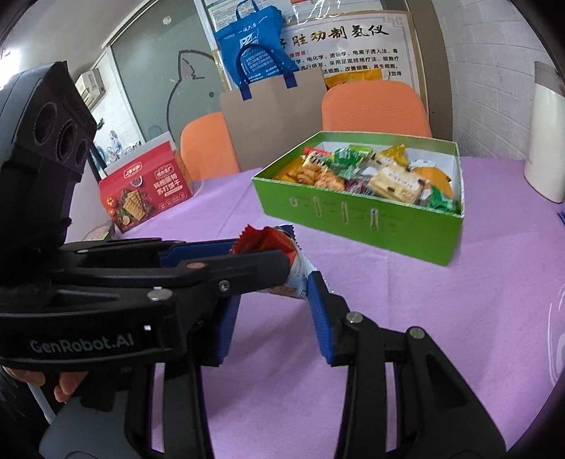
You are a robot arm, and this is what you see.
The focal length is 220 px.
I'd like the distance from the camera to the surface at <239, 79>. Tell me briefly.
The surface at <239, 79> appears at a camera distance of 73.5 centimeters.

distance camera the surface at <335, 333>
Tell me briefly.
From the lens, the surface at <335, 333> is about 7.1 centimeters away.

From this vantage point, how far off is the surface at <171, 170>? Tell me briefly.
The depth of the surface at <171, 170> is 45.7 centimeters.

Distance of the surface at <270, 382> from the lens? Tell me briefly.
The distance between the lens and the surface at <270, 382> is 14.9 centimeters.

